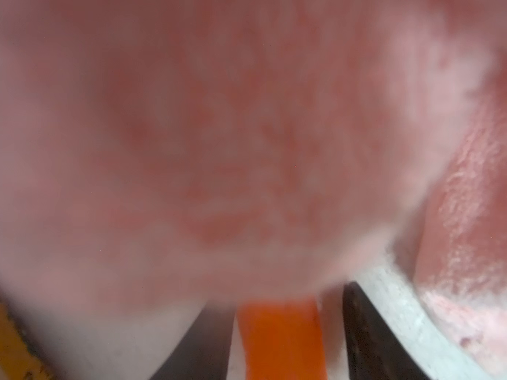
To point right at the orange sickle near column 281, row 340, I need to shift 0.2cm left and 0.2cm down.
